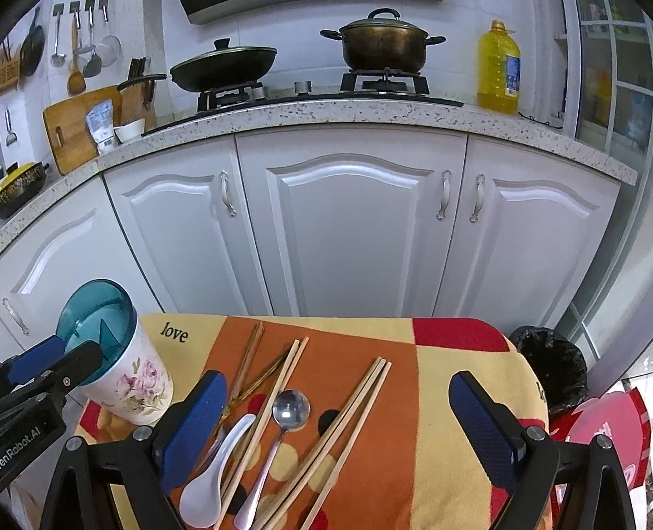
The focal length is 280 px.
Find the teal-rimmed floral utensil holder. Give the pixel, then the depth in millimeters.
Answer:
(125,374), 202 millimeters

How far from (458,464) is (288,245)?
55.4cm

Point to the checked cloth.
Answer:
(458,428)

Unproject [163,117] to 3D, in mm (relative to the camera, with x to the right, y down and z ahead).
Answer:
(-691, -652, 927)

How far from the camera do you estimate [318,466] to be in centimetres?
21.4

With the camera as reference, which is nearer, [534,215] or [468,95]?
[534,215]

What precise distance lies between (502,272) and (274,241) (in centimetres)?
55.8

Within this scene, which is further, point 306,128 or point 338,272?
point 338,272

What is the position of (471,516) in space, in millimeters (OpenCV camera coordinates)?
(134, 225, 149)

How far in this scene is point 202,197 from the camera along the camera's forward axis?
1.951 ft

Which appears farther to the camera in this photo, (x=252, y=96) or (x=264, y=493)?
(x=252, y=96)

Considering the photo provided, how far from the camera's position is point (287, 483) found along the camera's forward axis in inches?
7.80

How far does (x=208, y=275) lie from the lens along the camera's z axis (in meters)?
0.751

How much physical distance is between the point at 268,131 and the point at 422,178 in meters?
0.308

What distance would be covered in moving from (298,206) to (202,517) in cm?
55.5

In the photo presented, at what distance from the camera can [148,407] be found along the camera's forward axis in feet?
0.778

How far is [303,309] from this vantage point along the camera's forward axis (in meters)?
0.774

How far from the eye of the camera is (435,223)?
554 mm

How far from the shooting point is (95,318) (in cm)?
25.0
